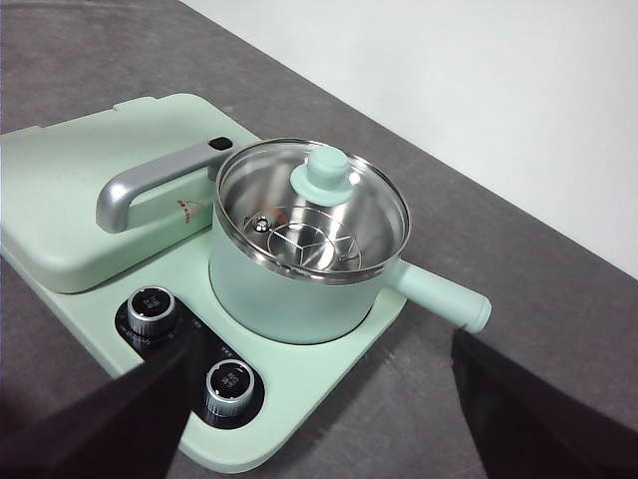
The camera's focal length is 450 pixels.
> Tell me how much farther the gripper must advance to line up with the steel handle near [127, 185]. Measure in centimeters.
23.2
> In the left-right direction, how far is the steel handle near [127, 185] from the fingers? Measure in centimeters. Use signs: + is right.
-15.3
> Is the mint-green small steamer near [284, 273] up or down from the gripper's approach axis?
down
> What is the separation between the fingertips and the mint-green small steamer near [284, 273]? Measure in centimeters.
18.7
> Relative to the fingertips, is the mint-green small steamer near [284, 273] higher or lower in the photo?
higher
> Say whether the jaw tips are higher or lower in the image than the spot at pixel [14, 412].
higher
